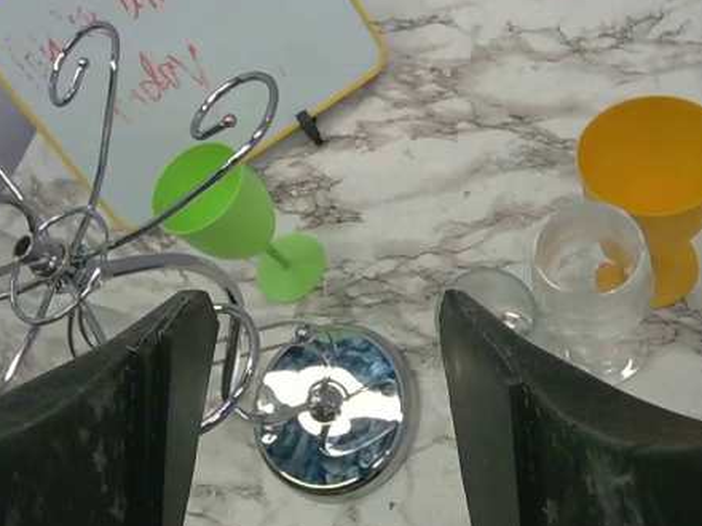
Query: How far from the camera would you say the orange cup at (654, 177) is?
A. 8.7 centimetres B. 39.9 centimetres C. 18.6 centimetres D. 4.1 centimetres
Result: B
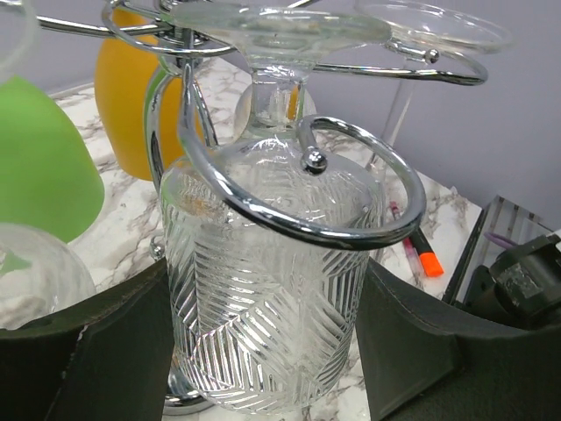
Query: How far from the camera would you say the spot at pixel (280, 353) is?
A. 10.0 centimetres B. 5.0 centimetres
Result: A
